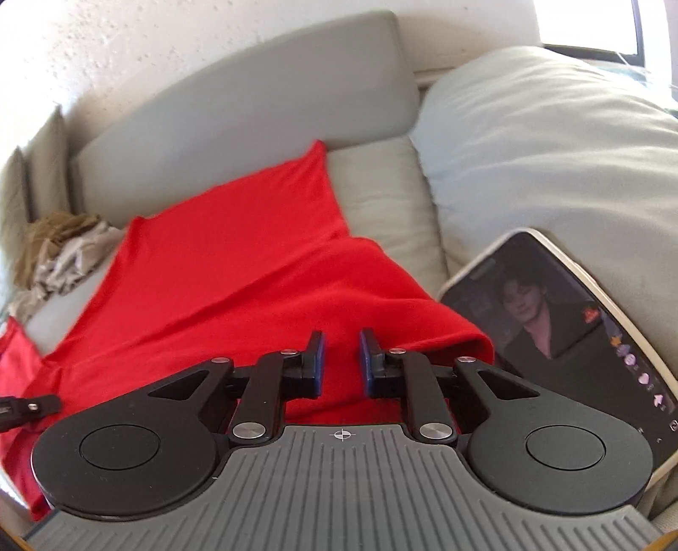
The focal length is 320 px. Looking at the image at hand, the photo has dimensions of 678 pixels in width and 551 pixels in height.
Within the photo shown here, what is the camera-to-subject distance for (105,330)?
0.870ft

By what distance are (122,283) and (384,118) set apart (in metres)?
0.464

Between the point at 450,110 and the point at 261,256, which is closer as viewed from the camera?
the point at 261,256

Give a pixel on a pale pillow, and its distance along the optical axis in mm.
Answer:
(551,148), 191 mm

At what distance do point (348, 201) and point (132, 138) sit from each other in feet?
1.899

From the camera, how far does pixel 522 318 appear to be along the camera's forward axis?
14.1 cm

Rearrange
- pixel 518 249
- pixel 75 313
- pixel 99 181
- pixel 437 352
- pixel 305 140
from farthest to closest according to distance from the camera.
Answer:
pixel 99 181, pixel 305 140, pixel 75 313, pixel 518 249, pixel 437 352

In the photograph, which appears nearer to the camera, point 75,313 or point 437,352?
point 437,352

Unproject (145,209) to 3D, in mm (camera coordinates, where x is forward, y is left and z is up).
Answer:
(598, 451, 137)

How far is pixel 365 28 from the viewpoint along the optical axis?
1.390 feet

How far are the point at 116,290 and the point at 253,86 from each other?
0.409 m

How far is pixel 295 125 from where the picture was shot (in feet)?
1.626

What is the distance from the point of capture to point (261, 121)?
0.501 metres

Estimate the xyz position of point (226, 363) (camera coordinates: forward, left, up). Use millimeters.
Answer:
(88, 36, -28)

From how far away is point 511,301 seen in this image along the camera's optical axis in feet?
0.497

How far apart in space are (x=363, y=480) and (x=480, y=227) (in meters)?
0.197

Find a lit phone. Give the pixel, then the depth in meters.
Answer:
(568, 335), 0.119 meters

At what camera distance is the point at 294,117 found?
492mm

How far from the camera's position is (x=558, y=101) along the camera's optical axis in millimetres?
217
